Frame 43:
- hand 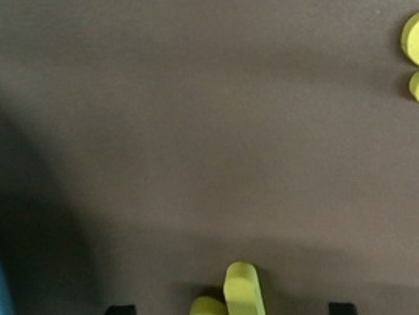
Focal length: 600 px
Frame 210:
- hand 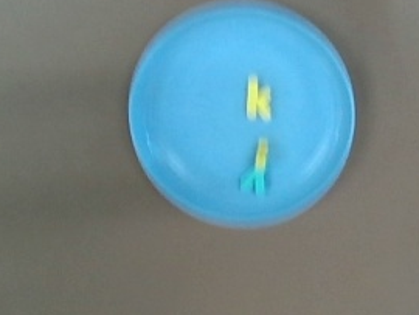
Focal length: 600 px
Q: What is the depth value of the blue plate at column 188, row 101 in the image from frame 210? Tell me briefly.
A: Its depth is about 21.5 in.
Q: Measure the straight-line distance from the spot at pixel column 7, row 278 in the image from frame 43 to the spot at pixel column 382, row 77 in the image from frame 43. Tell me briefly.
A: Best guess: 4.8 in.
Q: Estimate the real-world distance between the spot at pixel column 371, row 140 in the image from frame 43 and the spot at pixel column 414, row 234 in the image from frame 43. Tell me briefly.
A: Straight line: 1.2 in.
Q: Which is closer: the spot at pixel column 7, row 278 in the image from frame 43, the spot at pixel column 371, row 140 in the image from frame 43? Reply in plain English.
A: The spot at pixel column 371, row 140 in the image from frame 43, by the look of it.
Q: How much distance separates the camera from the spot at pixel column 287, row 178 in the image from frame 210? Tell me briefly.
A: I'd say 21.8 in.
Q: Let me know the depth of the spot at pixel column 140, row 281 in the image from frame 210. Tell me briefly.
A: I'd say 24.0 in.
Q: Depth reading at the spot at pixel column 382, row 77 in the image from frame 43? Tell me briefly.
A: About 5.9 in from the camera.
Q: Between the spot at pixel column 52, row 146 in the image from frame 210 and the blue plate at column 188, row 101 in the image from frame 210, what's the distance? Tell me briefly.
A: Estimated: 5.5 in.
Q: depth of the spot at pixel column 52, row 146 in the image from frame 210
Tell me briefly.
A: Around 22.9 in.
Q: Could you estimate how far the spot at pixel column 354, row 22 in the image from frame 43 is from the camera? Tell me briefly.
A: About 5.8 in from the camera.
